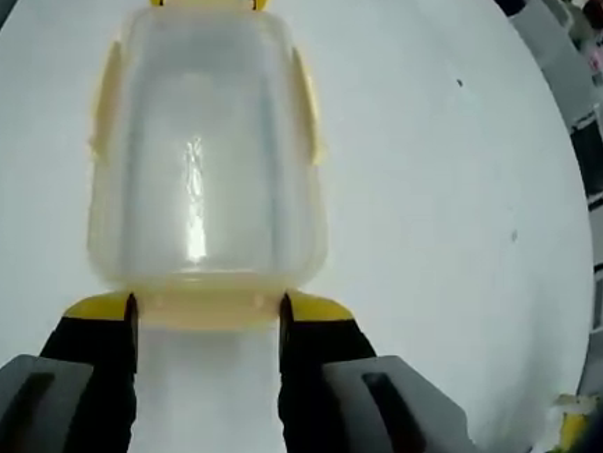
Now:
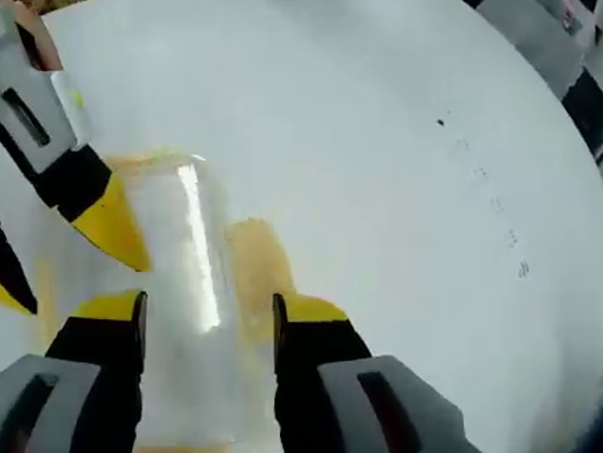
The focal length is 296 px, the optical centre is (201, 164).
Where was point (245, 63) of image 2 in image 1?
out of view
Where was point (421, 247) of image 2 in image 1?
[434, 171]
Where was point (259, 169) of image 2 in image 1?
[304, 62]
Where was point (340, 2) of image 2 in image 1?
out of view
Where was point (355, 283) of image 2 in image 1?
[379, 180]
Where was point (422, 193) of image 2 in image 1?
[439, 128]
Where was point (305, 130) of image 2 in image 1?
[346, 45]
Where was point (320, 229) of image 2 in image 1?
[354, 124]
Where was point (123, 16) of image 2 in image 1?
out of view
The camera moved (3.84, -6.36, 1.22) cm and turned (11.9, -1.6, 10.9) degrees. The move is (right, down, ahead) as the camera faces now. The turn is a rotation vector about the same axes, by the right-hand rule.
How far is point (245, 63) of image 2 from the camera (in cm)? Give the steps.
In image 1: out of view, so can't triangulate
Depth: about 34.5 cm
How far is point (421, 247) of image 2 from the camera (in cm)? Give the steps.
In image 1: (434, 171)
Lens distortion: too large to triangulate
Depth: about 19.7 cm
